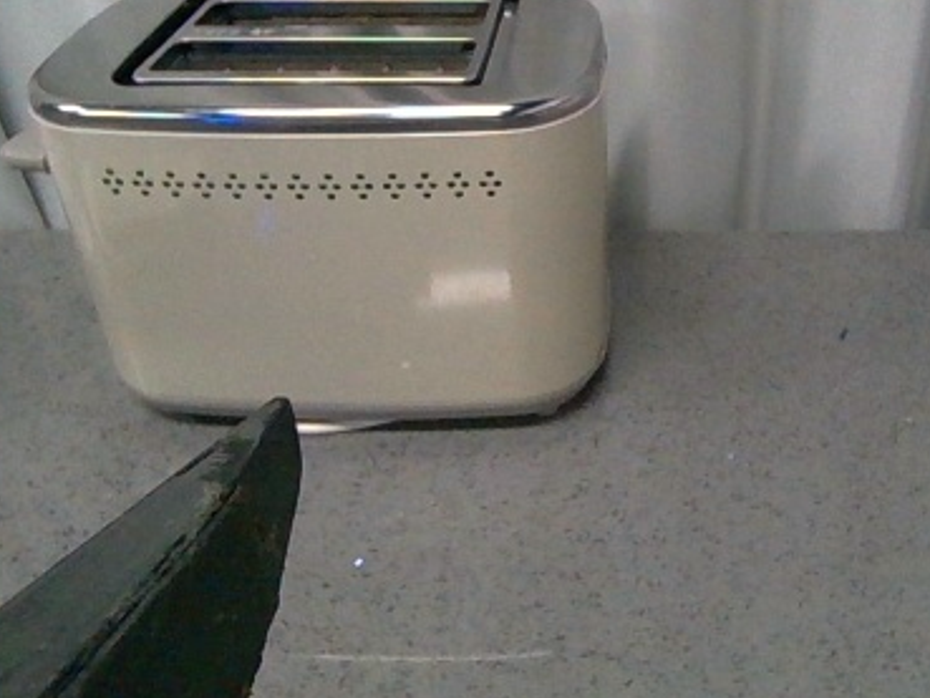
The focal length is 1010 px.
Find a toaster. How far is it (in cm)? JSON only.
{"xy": [336, 187], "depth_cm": 41.6}
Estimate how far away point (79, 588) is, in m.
0.071
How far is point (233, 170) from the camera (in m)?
0.412
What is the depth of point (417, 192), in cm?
41.7
